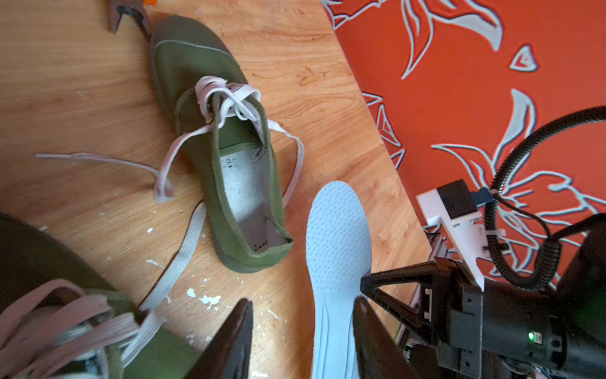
(1) Where in the image do you see a green shoe, and how far from the camera (in centimetres)?
Solution: <239, 177>, 26 cm
(2) Next: pixel <93, 334> or pixel <205, 363>, which is closer to the camera? Use a full sentence.
Solution: Between pixel <205, 363> and pixel <93, 334>, the nearer to the camera turns out to be pixel <205, 363>.
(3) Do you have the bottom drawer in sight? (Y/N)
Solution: N
